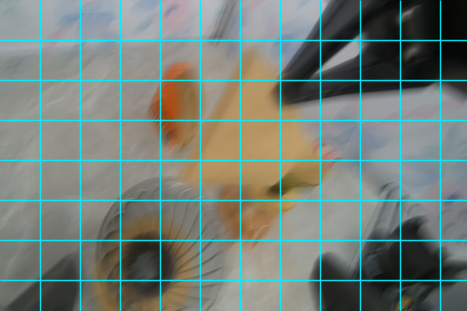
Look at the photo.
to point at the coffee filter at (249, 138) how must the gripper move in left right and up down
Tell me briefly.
About 3.8 centimeters right and 0.2 centimeters up.
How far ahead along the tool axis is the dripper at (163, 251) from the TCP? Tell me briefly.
Looks like 11.9 centimeters.
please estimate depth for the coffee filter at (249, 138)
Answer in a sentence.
I'd say 17.7 centimeters.
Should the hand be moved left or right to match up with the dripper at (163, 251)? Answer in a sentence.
I'd say left.
